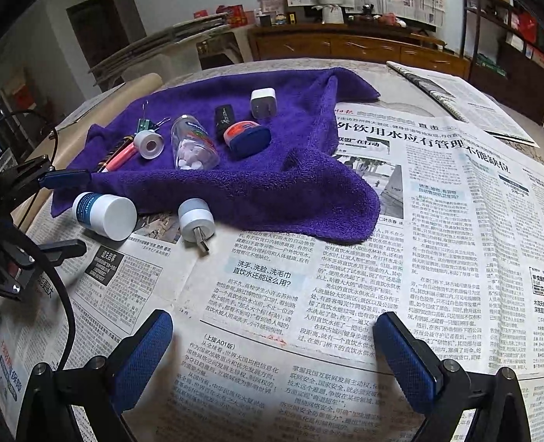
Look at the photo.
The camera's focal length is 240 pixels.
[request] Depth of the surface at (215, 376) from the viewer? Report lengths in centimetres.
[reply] Approximately 10.2 cm.
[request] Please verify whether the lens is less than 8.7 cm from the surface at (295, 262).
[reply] Nope.
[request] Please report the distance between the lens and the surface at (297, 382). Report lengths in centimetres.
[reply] Approximately 9.6 cm.
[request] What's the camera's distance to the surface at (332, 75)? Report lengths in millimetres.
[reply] Approximately 228 mm.
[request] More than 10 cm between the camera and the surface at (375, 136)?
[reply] Yep.
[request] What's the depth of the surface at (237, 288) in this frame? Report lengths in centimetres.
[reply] Approximately 13.3 cm.
